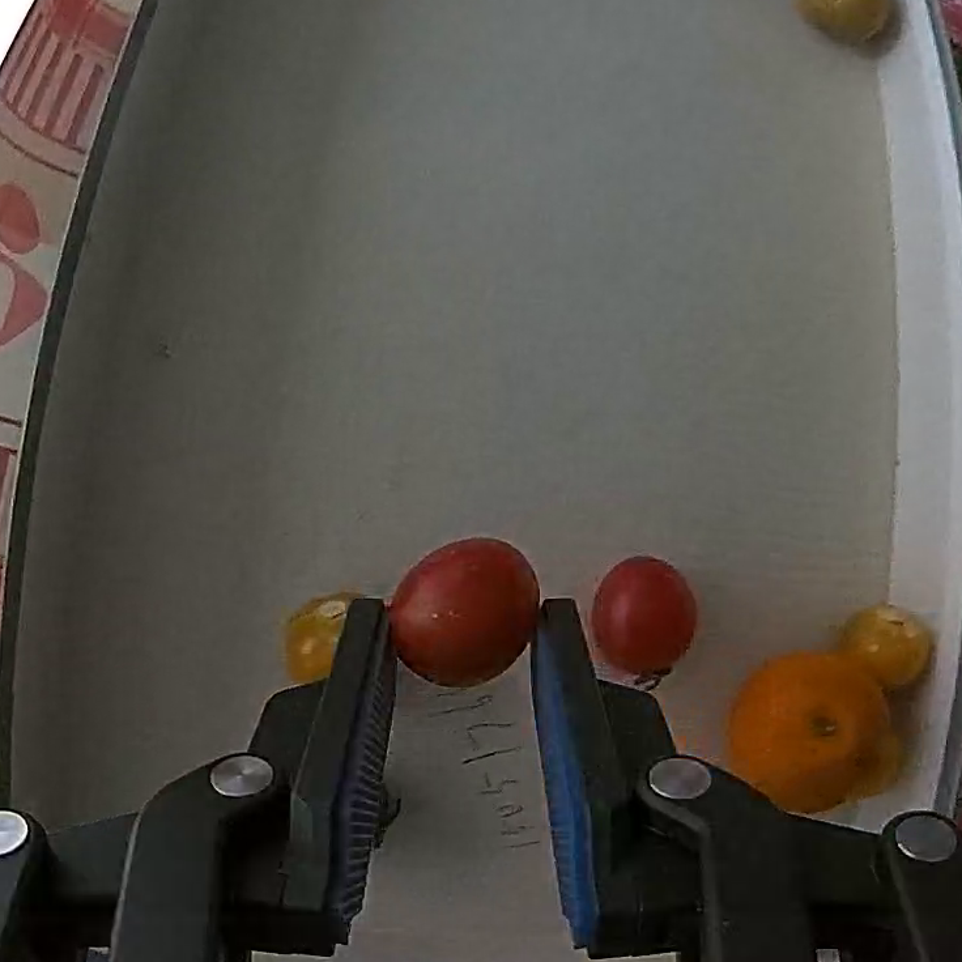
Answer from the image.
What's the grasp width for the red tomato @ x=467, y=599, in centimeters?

2.2 cm

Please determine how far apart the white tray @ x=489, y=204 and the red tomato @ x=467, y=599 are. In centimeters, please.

11.6 cm

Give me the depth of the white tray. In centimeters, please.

19.9 cm

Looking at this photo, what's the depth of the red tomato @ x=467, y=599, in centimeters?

11.5 cm

